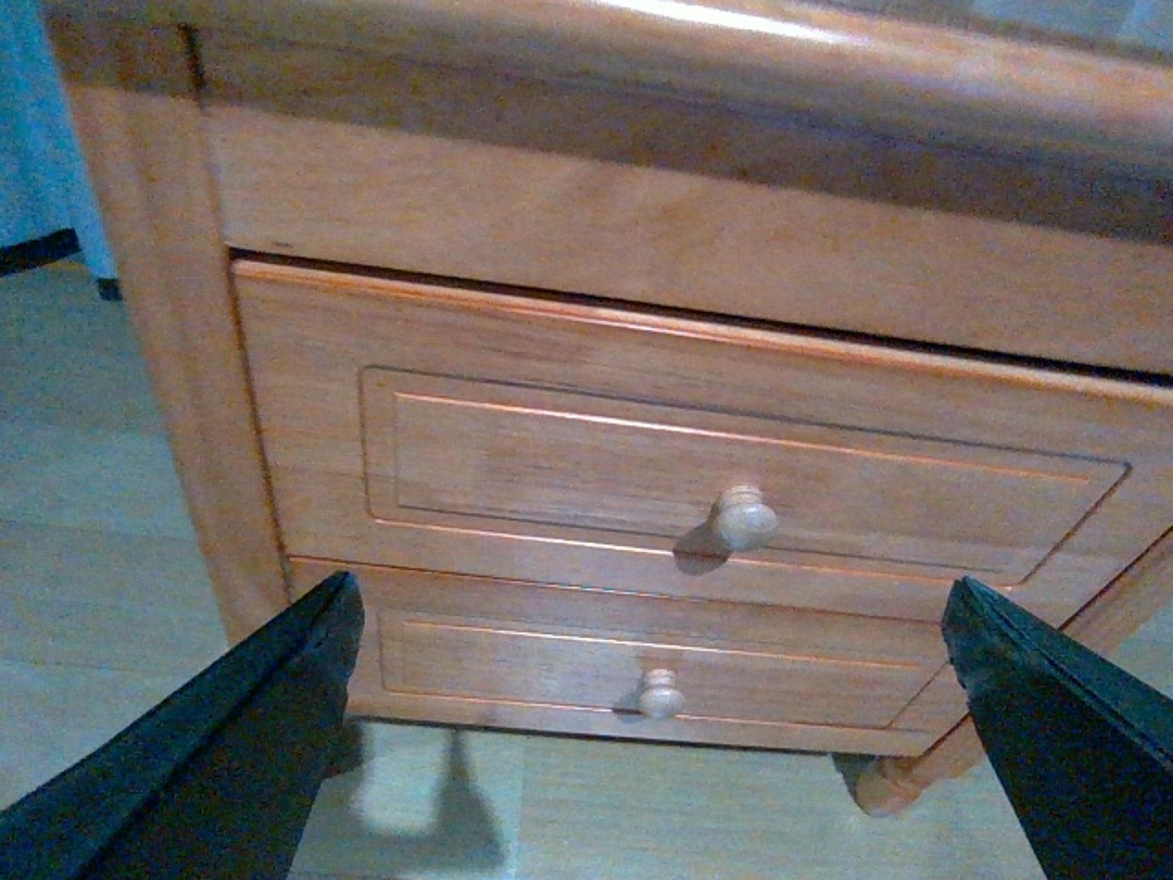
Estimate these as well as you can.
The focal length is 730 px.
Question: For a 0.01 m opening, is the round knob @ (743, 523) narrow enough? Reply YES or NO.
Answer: NO

